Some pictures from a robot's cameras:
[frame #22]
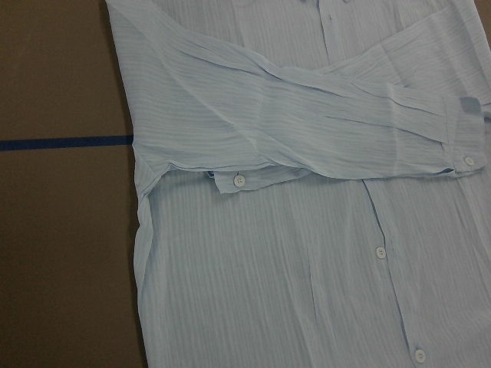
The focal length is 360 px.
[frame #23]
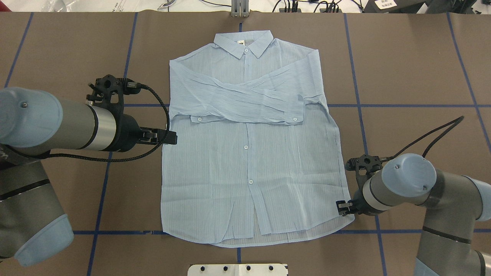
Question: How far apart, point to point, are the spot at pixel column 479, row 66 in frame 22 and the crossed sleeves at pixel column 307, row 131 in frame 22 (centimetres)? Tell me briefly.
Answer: Roughly 30.6 cm in a straight line.

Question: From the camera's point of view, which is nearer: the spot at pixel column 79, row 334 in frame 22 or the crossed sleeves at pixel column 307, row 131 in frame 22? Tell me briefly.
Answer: the spot at pixel column 79, row 334 in frame 22

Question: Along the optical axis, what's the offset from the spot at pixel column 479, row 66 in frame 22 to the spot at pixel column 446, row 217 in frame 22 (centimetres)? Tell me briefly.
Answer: Close to -8.0 cm.

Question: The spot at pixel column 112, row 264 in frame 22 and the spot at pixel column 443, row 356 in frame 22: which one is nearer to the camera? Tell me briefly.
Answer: Closer: the spot at pixel column 112, row 264 in frame 22

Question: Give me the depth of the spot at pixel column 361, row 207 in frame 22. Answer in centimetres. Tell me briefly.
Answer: 40.1 cm or so.

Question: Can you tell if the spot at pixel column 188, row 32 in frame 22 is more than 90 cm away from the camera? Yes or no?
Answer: no

